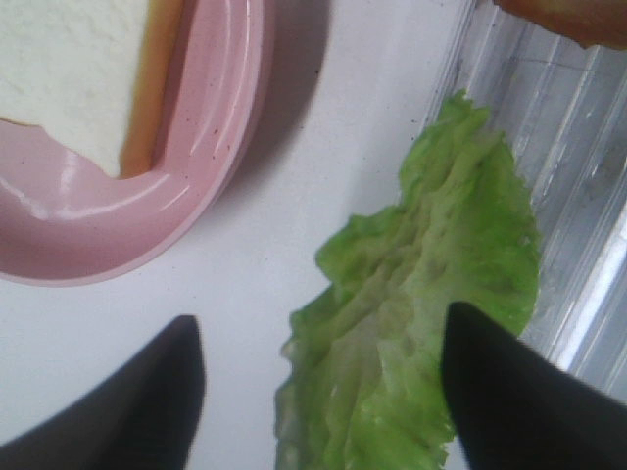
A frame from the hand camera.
Q: Looking through the gripper camera, what's the vertical distance between the gripper's aim line and the bread at (83, 70)? Answer in a sentence.
A: Viewed through the wrist-mounted camera, the bread at (83, 70) is displaced vertically from the gripper's boresight by 0.059 m up.
Q: How much left-right adjustment before the fingers are lined up with the pink plate at (76, 225)? Answer in a sentence.
A: In the left-right direction, the pink plate at (76, 225) is displaced from the claw by 0.099 m left.
Q: How much further along its pointing direction must the tool tip go to reach the level of the pink plate at (76, 225)? Answer in a sentence.
A: The along-axis distance from the fingertips to the pink plate at (76, 225) works out to 0.096 m.
Q: If the end effector travels 0.15 m straight along where it's pointed, does it stop short of the bread at (83, 70)? Write 1 for yes and 0 for no.
A: 0
Q: What direction, left or right, puts the gripper in line with the bread at (83, 70)? Answer in a sentence.
A: The bread at (83, 70) is positioned to the gripper's left.
